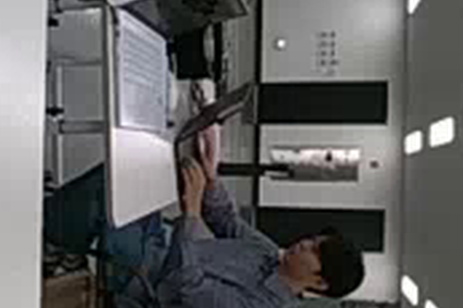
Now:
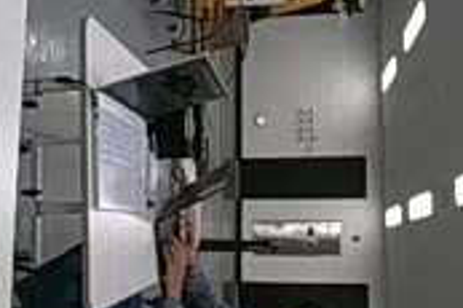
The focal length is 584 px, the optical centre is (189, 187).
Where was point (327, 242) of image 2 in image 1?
[345, 168]
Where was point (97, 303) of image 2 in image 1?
[120, 219]
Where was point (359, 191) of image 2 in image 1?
[380, 117]
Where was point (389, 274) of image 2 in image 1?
[406, 200]
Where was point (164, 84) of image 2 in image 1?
[184, 1]
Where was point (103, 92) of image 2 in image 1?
[123, 9]
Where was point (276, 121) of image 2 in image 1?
[297, 44]
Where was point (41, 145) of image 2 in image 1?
[61, 66]
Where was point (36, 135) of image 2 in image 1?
[56, 55]
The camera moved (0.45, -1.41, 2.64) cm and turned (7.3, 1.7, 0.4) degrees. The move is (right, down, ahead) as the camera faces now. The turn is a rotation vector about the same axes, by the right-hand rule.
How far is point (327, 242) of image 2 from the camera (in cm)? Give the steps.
Match in image 1: (345, 168)
Lens distortion: small
With the camera's turn undone = (345, 168) rotated by (-7.3, -1.7, -0.4) degrees = (327, 241)
Parallax in y = 241 - 242 = -1 px, too small to triangulate
Depth by eye ~ 687.5 cm
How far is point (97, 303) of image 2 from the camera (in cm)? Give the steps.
Match in image 1: (120, 219)
Lens distortion: small
With the camera's turn undone = (120, 219) rotated by (-7.3, -1.7, -0.4) degrees = (102, 295)
Parallax in y = 295 - 303 = -8 px, too small to triangulate
Depth by eye ~ 115.8 cm
